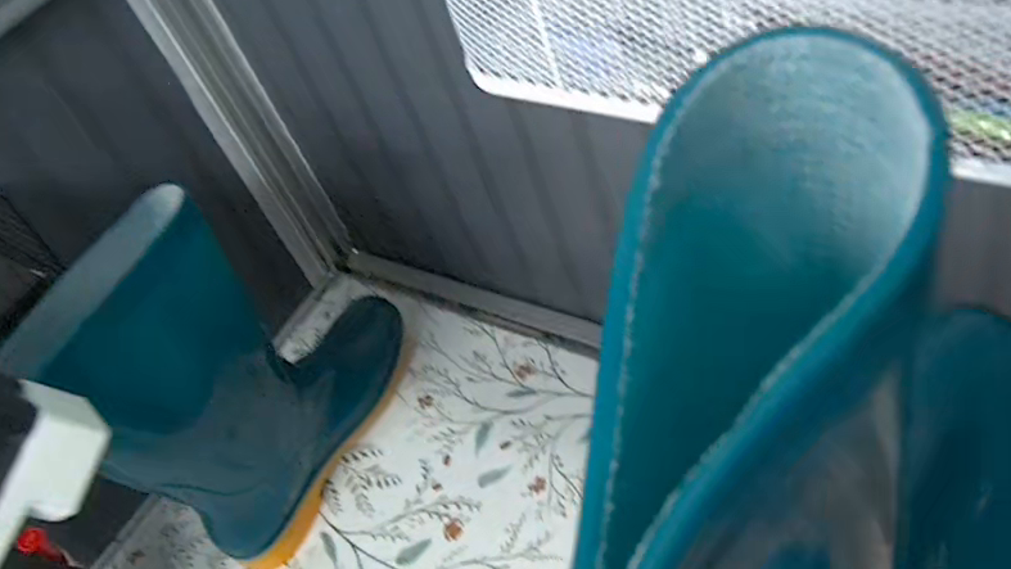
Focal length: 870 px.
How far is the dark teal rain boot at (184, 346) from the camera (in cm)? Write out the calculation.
Real size ≈ 25.0 cm
Edge pixels: (69, 270), (342, 451)
Size in pixels = √((342 − 69)² + (451 − 270)²) = 328 px
Depth = focal length × real size ÷ size in pixels = 870 × 25.0 ÷ 328 = 66.3 cm
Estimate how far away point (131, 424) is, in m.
0.545
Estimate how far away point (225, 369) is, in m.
0.600
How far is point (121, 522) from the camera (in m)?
0.783
